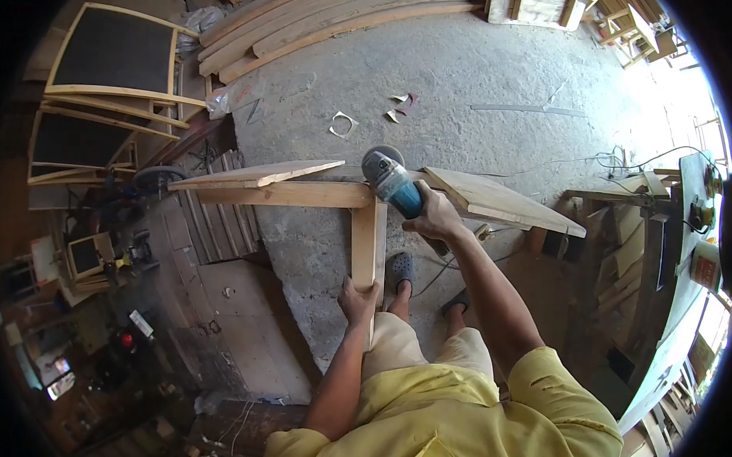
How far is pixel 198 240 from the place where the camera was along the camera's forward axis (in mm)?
1568

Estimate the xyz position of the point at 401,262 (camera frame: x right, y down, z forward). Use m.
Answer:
(0.169, 0.160, 1.156)

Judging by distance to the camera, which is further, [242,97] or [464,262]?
[242,97]

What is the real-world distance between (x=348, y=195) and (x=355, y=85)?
2.998 feet

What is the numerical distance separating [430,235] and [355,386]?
312 mm

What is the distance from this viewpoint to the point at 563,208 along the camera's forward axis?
1049 millimetres

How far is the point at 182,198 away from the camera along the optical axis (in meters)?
1.512

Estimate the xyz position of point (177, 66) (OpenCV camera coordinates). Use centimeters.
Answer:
(-140.8, -123.4, 112.3)

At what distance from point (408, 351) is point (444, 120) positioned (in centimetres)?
101.4

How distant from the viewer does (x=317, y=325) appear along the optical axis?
132.4 centimetres

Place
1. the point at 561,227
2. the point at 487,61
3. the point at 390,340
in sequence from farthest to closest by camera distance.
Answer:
the point at 487,61, the point at 390,340, the point at 561,227

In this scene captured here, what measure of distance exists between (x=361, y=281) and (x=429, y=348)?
99.5cm

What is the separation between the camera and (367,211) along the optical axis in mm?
497

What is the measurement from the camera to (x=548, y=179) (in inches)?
40.05

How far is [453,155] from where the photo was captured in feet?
3.570

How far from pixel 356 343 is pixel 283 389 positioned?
1.907 metres

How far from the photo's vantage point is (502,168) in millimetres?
1054

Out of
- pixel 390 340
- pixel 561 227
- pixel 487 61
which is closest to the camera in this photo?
pixel 561 227

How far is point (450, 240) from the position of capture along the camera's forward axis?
0.386 m

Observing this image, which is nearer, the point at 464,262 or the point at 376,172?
the point at 464,262

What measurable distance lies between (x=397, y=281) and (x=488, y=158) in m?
0.751

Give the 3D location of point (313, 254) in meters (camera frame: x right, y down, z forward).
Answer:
(-0.268, 0.134, 1.239)

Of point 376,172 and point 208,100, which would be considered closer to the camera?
point 376,172
